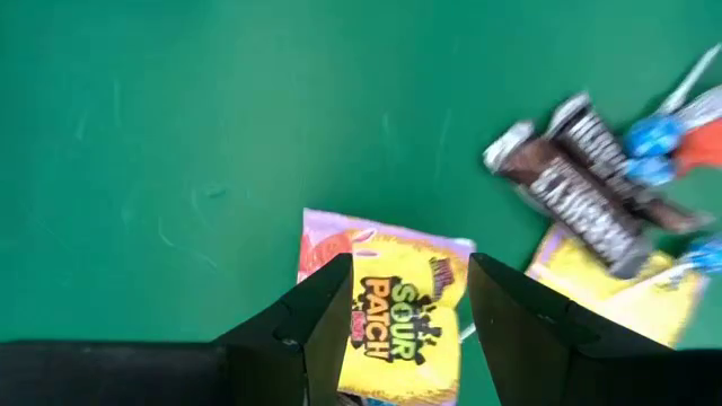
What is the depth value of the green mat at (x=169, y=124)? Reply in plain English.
The distance from the camera to the green mat at (x=169, y=124) is 16.8 centimeters.
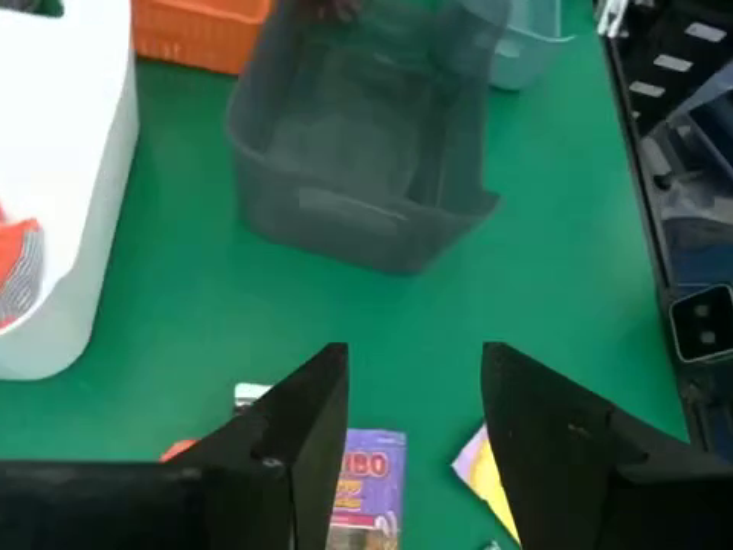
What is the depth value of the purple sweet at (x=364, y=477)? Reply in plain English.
The distance from the camera to the purple sweet at (x=364, y=477) is 23.7 centimeters.
